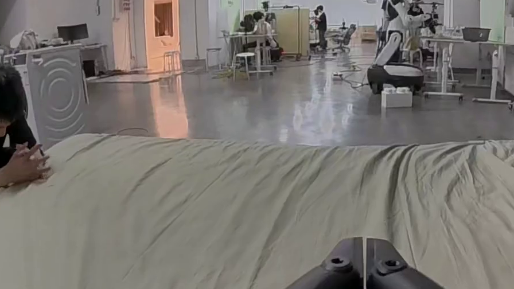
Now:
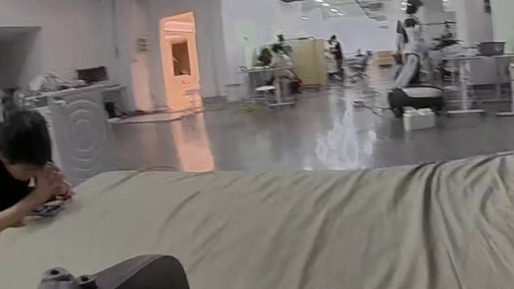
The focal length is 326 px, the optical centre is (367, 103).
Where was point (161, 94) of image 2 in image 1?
[141, 54]
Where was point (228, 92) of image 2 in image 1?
[208, 55]
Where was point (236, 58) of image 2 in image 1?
[218, 22]
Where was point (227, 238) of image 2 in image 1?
[192, 209]
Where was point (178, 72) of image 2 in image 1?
[160, 33]
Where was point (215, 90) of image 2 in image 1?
[196, 53]
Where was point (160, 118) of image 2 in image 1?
[138, 79]
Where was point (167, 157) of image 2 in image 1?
[143, 119]
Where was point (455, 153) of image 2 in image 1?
[428, 136]
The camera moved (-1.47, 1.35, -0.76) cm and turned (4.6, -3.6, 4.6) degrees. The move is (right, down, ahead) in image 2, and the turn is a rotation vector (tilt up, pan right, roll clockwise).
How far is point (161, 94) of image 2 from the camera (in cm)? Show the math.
In image 1: (141, 54)
Lens distortion: too large to triangulate
Depth by eye ≈ 659.6 cm
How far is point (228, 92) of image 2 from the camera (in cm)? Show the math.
In image 1: (208, 55)
Lens distortion: too large to triangulate
Depth by eye ≈ 665.8 cm
